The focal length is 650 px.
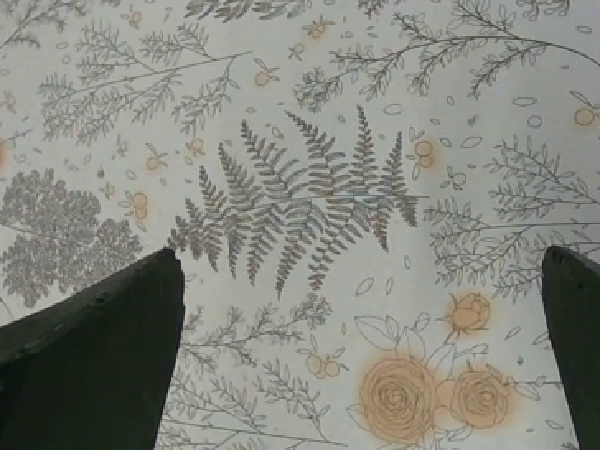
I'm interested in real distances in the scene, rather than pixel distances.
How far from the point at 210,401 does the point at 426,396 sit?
0.126m

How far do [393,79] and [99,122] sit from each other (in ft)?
0.658

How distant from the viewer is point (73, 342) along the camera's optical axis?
0.099 meters

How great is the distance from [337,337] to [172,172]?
14.3 centimetres

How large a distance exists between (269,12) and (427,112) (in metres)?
0.116

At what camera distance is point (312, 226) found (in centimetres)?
34.8

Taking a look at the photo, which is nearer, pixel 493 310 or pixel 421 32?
pixel 493 310

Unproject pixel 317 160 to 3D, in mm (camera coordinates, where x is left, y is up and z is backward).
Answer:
(-10, 35, -349)

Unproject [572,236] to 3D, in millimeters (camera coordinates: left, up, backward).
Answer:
(-124, -6, -284)

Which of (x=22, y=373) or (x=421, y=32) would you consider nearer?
(x=22, y=373)

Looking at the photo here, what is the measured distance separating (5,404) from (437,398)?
0.258 m

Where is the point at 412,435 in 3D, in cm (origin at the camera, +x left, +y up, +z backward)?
(-5.5, -10.2, -31.6)

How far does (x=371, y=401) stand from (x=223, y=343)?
92 millimetres

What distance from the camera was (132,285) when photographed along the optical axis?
4.80 inches

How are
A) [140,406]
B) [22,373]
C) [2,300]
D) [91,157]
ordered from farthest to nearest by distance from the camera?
[2,300] > [91,157] > [140,406] > [22,373]

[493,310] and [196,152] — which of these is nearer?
[493,310]

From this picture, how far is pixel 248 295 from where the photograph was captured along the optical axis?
14.36 inches

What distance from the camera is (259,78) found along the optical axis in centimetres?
36.9

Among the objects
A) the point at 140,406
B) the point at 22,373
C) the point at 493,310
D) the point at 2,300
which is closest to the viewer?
the point at 22,373

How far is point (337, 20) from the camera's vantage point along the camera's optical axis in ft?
1.139

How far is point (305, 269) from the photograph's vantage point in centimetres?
34.9

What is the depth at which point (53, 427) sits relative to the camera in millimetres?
94

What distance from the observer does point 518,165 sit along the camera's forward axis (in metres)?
0.297
